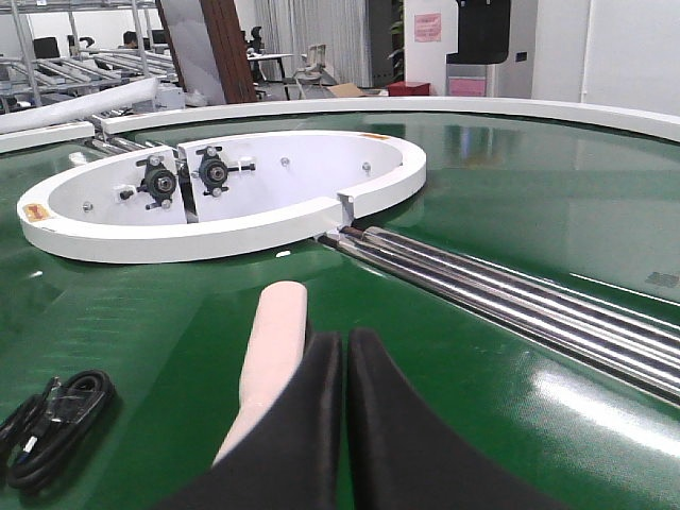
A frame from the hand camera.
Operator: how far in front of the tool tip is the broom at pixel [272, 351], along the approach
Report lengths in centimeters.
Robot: 18.8 cm
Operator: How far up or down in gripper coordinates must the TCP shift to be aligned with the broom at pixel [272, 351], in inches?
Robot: 4.7 in down
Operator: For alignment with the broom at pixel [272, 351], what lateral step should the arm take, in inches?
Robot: 1.7 in to the left
